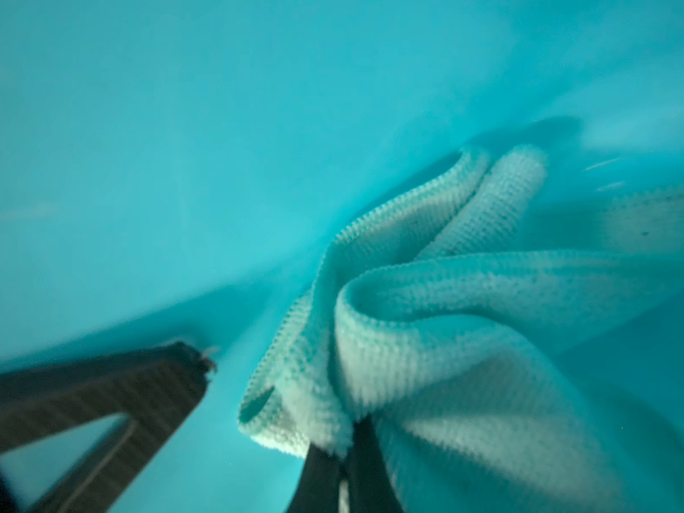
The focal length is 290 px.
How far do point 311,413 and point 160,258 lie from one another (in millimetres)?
53

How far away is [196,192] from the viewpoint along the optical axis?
61 millimetres

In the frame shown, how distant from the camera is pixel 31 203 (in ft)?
0.18

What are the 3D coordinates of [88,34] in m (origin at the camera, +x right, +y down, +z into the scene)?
(-0.042, -0.035, 0.047)

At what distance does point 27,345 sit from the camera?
65mm

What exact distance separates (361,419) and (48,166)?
0.09 metres

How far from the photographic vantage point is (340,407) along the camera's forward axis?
83 millimetres

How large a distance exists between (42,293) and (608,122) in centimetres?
14.7

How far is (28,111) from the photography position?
0.160ft

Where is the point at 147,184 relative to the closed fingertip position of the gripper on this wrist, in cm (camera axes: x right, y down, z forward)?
(-4.0, -6.3, -3.8)

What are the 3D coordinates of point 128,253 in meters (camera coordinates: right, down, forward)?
(-0.047, -0.001, 0.063)

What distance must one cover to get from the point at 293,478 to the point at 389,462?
8.2 cm

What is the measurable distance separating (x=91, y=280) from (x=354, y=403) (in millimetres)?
72

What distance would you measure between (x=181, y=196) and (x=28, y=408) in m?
0.05

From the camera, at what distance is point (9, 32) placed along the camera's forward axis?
0.05 metres

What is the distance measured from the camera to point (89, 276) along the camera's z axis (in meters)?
0.06

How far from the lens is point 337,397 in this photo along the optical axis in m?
0.09

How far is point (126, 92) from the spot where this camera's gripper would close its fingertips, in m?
0.10

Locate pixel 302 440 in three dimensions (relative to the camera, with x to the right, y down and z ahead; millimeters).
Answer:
(-11, 48, 82)

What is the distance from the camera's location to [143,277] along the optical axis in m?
0.07
